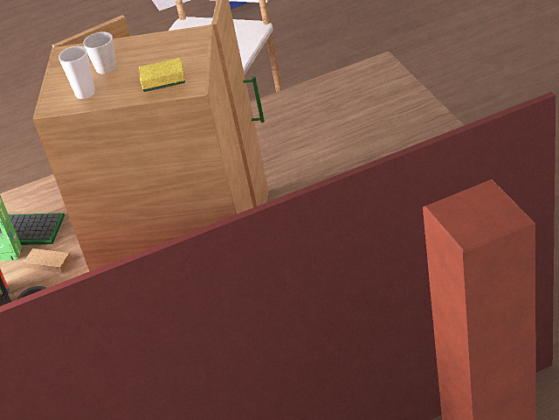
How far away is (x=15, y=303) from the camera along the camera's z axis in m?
2.495

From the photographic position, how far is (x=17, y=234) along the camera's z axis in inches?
129.38

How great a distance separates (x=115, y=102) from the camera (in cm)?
247.6

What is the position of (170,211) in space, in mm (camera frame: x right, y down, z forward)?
(-267, 3, 2659)

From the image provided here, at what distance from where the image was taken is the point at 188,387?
2857mm

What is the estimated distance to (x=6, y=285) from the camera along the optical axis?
3.099 m

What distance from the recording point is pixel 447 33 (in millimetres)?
4995

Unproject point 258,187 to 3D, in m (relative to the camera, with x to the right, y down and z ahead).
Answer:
(-0.061, -0.064, 3.097)

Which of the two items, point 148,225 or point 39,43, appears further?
point 39,43

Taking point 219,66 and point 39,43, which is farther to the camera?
point 39,43

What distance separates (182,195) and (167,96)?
0.910 feet

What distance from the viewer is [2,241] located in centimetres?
316.7

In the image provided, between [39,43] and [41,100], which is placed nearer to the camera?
[41,100]

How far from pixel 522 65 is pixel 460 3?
2.006ft

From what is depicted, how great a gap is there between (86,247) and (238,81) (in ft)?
1.993

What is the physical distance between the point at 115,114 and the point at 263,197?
0.796 m

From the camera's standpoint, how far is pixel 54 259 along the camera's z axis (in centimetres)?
315.4
